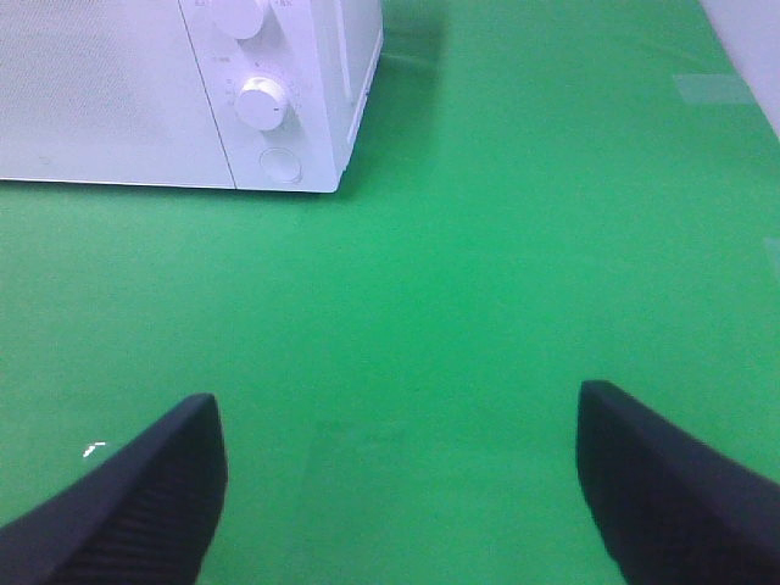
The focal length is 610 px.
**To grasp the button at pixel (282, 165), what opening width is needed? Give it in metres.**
approximately 0.034 metres

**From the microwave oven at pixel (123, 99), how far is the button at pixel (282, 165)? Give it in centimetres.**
approximately 13.2 centimetres

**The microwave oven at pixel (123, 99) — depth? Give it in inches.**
approximately 19.2 inches

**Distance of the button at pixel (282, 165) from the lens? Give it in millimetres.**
approximately 511 millimetres

